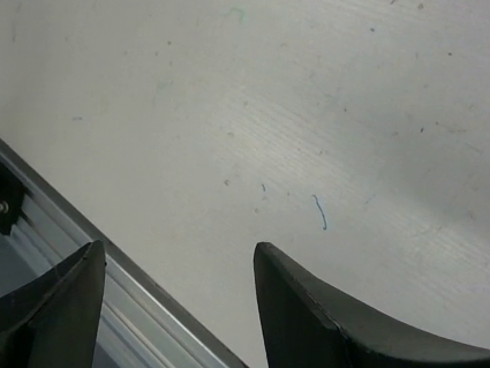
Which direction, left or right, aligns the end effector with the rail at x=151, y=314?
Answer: Left
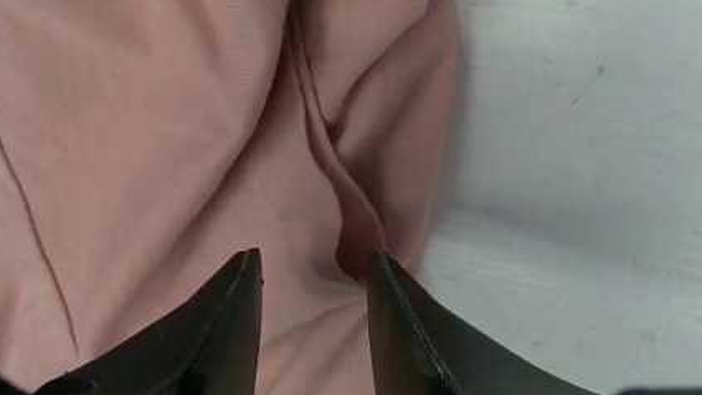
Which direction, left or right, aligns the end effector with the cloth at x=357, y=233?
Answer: Right
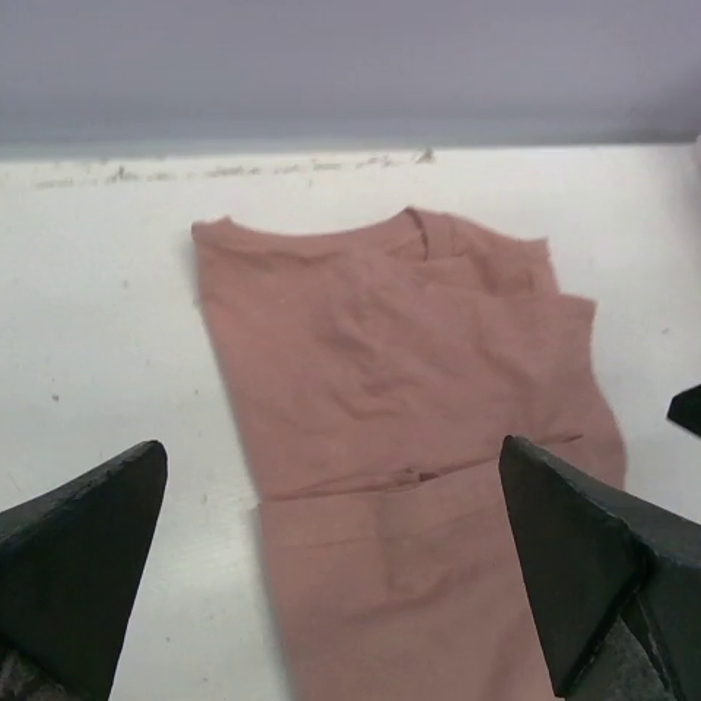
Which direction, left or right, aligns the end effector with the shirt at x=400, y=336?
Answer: Right
